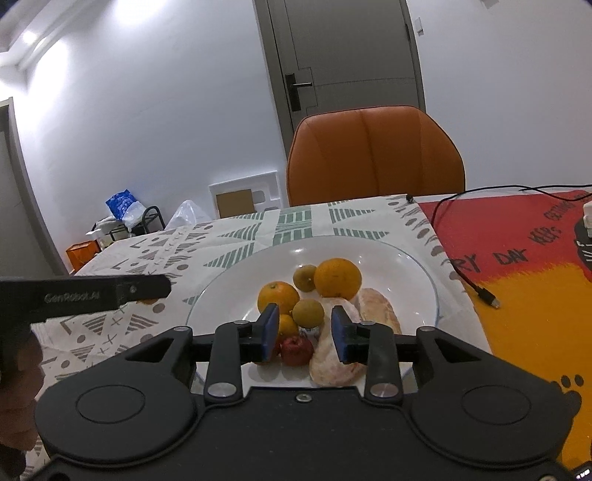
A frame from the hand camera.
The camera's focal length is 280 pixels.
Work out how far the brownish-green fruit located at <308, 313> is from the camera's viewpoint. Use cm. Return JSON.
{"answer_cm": 21.9}
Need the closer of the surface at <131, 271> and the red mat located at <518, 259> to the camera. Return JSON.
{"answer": "red mat located at <518, 259>"}
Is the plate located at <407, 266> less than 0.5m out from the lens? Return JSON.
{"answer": true}
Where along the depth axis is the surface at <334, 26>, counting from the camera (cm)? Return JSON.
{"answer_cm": 123.5}
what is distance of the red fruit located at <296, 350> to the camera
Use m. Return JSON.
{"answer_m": 0.196}
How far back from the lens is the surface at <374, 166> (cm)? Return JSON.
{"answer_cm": 72.5}
